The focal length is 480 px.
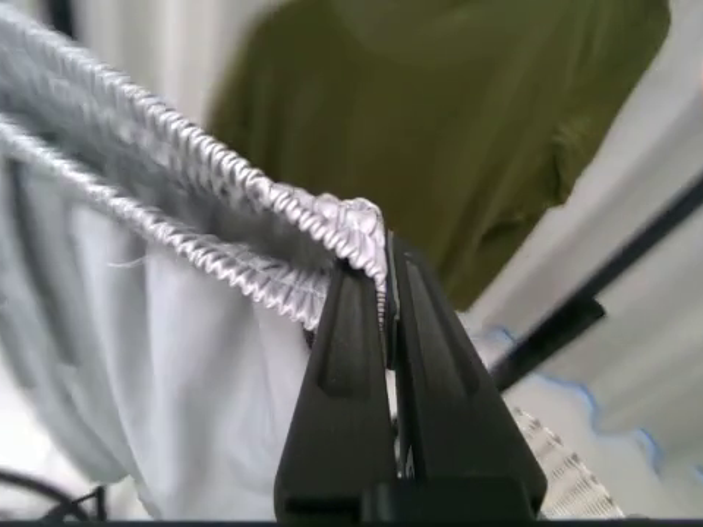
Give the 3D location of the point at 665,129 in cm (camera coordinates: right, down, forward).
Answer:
(58.1, -24.8, 88.6)

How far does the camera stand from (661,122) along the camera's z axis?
88.2 centimetres

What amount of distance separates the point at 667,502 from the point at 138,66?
1981mm

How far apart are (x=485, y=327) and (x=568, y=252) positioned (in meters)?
0.326

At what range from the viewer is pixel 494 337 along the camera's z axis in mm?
1411

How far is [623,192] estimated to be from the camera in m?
0.991

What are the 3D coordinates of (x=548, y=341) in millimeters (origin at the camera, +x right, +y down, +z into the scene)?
(215, 85, 524)

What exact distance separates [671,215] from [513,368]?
249 millimetres

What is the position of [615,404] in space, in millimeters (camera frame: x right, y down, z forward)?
(714, 382, 1294)

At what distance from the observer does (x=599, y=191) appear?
1.003m

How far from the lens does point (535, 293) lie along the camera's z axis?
1.249 m

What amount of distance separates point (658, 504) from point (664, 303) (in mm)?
563

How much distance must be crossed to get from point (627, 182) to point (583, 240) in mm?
171

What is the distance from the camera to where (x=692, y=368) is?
3.721 feet

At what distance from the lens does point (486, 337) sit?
1397 millimetres

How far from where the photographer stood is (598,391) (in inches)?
52.51

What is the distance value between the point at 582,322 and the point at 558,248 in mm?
692

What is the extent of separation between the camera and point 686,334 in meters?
1.103
